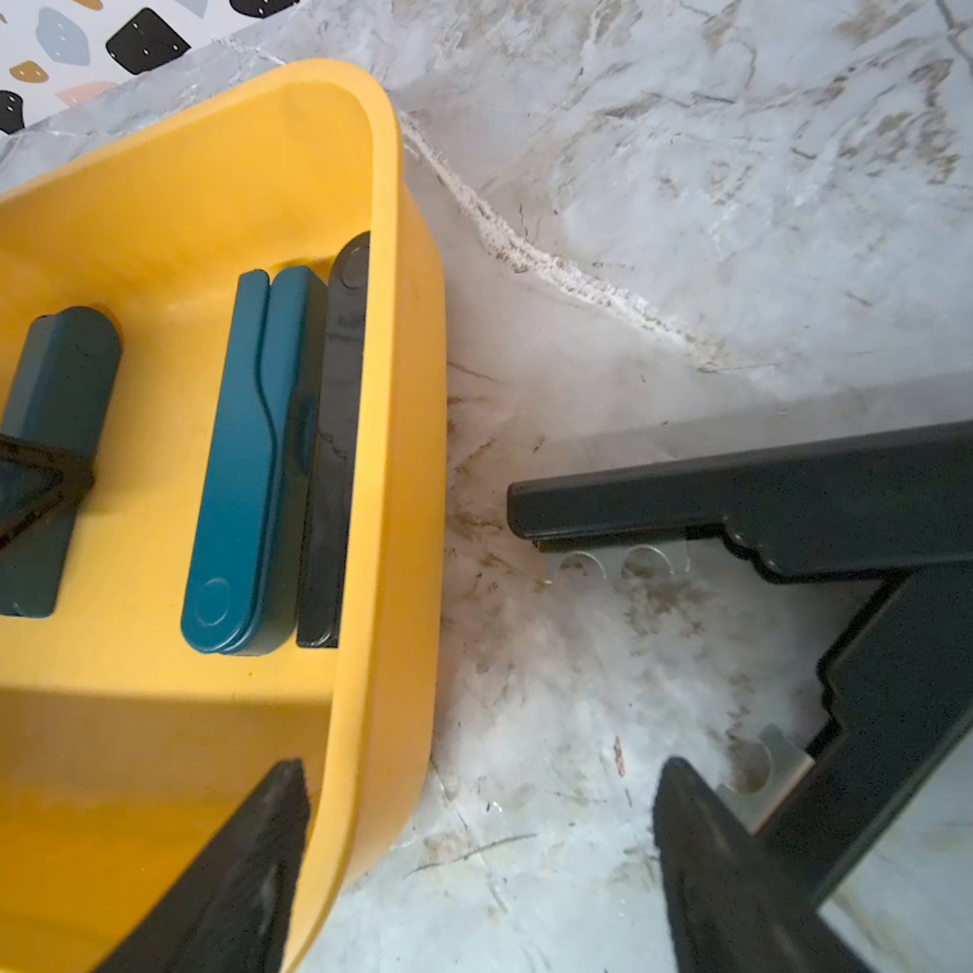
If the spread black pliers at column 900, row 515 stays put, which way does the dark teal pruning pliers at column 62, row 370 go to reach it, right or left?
right
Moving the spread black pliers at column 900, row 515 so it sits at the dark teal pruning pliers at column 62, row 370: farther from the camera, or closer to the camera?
farther
